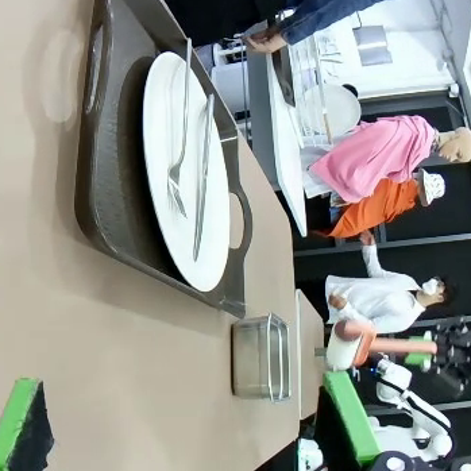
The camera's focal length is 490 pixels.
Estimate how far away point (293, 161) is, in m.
1.658
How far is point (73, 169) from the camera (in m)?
0.337
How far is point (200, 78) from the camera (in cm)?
57.4
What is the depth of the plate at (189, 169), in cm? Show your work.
Physical size ≈ 24.7 cm
Edge pixels: (168, 52), (204, 291)
Apparent size = √((204 − 168)² + (291 − 52)²) = 242 px
Distance from the camera = focal length × physical size / apparent size = 490 × 24.7 / 242 = 50.0 cm
